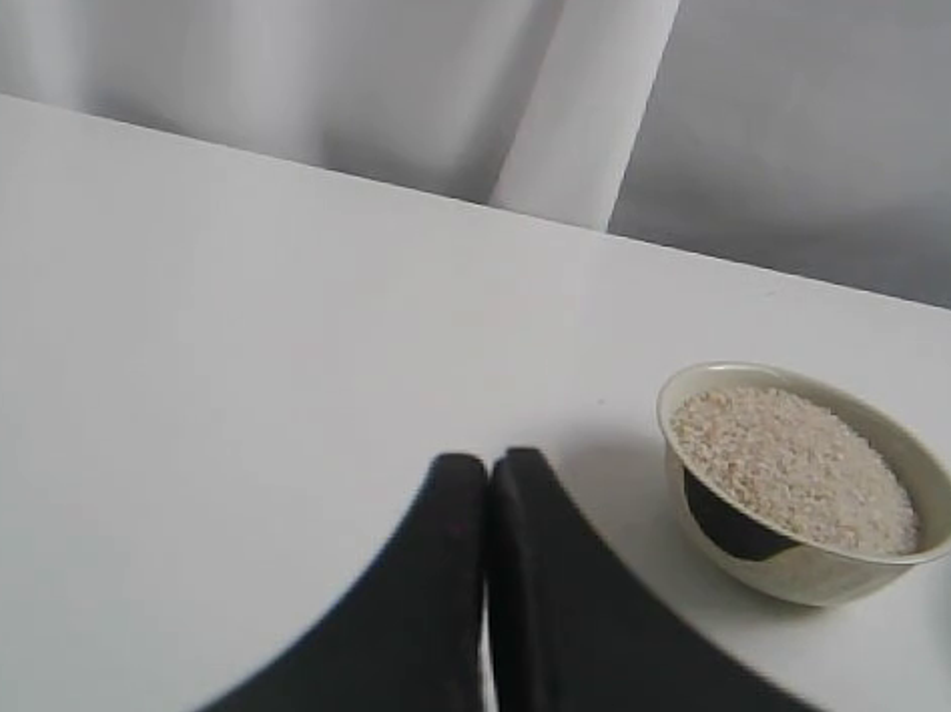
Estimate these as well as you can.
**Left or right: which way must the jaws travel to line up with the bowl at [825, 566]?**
Right.

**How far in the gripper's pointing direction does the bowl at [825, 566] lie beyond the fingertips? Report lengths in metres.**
About 0.200 m.

